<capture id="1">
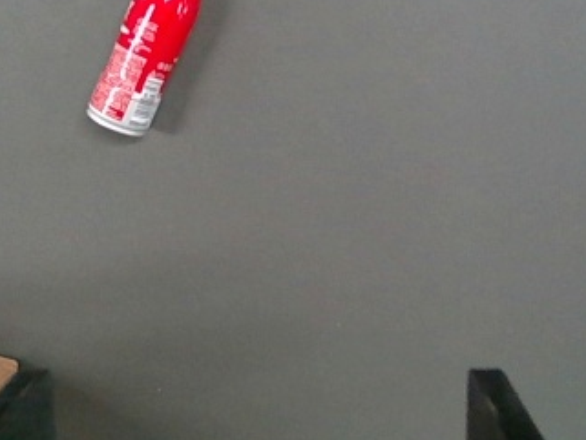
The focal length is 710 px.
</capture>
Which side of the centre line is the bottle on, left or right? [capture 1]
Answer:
left
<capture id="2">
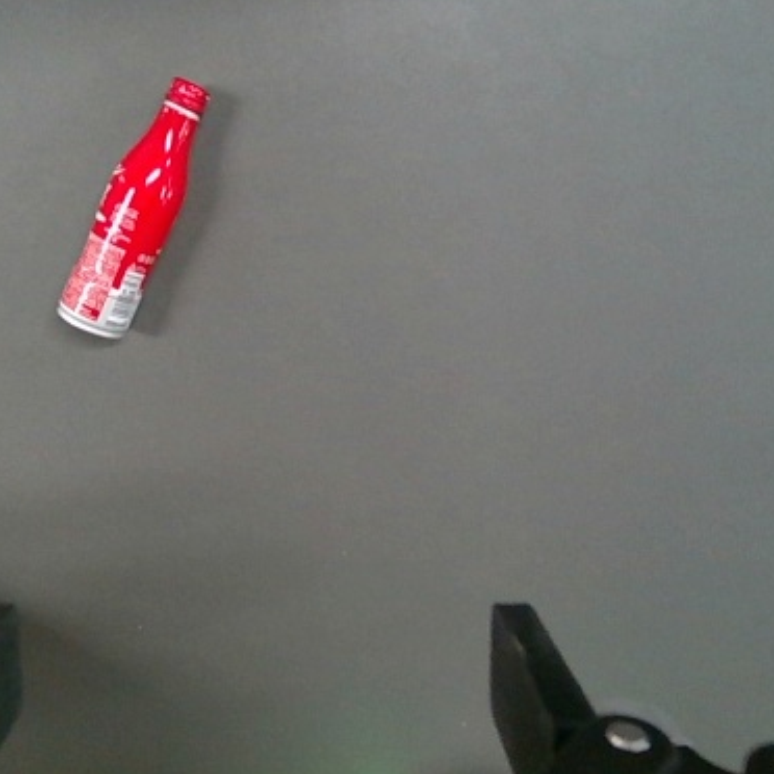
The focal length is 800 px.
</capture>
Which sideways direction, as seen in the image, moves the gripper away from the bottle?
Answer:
right
